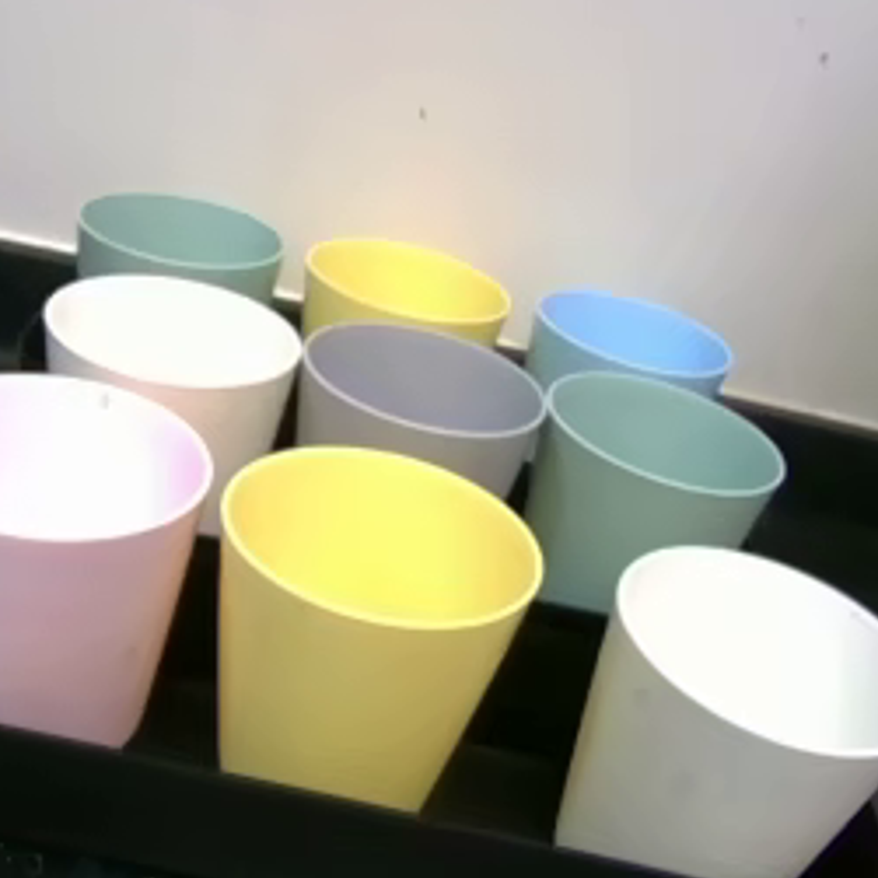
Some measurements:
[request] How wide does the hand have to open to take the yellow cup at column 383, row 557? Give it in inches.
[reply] About 2.6in.
